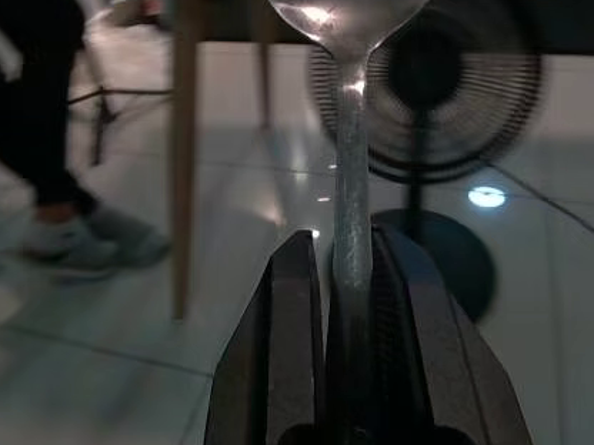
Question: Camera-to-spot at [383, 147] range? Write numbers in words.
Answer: Eight hundred fifty-two millimetres.

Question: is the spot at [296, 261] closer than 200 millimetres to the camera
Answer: Yes.

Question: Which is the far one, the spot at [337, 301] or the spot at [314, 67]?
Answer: The spot at [314, 67].

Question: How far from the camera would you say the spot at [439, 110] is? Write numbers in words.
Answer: Eight hundred sixteen millimetres.

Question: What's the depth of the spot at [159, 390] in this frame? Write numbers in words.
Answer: Nine hundred eighty-four millimetres.

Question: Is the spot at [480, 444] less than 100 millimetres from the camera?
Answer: Yes.

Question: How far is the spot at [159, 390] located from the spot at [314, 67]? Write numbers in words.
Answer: Five hundred eighty-four millimetres.

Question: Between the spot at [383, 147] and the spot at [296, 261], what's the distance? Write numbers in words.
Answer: Seven hundred eighty-three millimetres.

